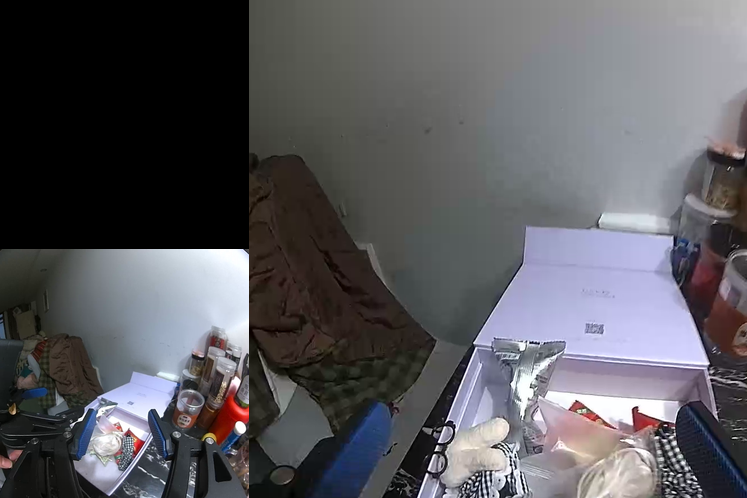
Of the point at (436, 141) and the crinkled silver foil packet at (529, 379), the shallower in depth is the crinkled silver foil packet at (529, 379).
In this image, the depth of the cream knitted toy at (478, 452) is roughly 21.2 cm.
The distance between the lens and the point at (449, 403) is 32.8 cm.
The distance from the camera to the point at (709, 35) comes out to 34.7 cm.
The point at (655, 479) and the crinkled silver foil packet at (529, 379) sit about 13.4 cm from each other.
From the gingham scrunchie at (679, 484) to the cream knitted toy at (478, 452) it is 15.8 cm.
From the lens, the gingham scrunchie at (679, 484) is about 19.2 cm away.
